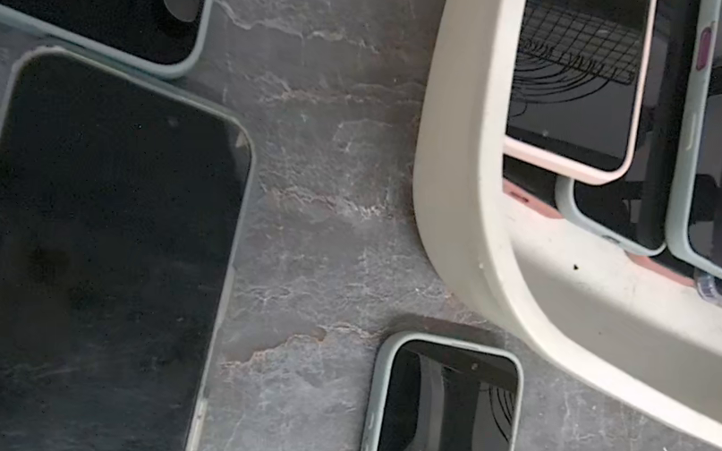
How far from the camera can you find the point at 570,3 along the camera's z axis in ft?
0.855

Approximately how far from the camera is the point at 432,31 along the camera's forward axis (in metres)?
0.264

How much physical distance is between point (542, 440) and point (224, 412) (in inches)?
6.32

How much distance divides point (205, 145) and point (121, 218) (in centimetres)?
3.4

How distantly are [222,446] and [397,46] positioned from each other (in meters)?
0.162

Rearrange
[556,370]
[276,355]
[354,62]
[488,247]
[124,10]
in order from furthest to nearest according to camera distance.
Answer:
[556,370] → [354,62] → [276,355] → [124,10] → [488,247]

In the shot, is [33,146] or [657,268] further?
[657,268]

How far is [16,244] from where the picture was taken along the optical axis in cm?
18.0

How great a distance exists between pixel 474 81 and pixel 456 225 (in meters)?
0.043

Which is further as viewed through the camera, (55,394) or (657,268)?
(657,268)

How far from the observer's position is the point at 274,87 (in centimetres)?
23.0

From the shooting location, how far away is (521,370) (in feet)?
0.870

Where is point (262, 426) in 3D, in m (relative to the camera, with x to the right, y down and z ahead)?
(-0.036, 0.070, 0.219)

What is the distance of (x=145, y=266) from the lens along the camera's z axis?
195mm

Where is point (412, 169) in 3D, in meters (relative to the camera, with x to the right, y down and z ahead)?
(0.023, -0.020, 0.255)

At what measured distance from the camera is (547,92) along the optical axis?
9.92 inches

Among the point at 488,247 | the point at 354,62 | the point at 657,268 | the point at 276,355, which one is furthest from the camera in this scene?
the point at 657,268

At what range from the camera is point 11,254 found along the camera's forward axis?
0.179 m

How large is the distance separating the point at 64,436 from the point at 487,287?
136 millimetres

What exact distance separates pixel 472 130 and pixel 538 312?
55 mm

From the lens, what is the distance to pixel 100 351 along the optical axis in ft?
0.615

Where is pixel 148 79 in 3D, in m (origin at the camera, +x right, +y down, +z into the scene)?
(-0.065, -0.041, 0.199)

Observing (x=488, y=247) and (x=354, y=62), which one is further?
(x=354, y=62)
